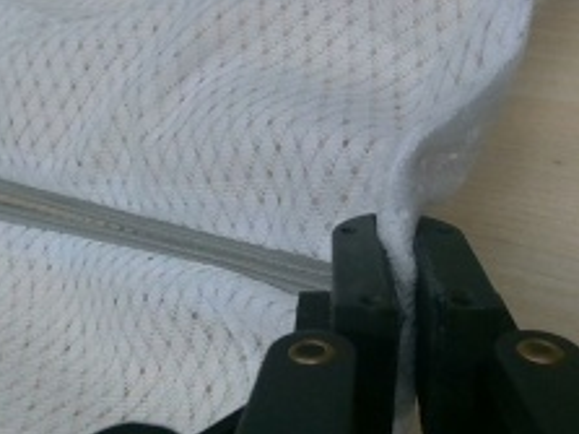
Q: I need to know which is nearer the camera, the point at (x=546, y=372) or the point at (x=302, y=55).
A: point at (x=546, y=372)
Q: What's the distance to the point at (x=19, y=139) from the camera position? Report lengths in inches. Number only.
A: 8.1
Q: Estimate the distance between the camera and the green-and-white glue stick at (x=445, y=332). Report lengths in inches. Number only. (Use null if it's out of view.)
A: null
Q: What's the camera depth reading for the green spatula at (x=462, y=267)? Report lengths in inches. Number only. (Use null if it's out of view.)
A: null
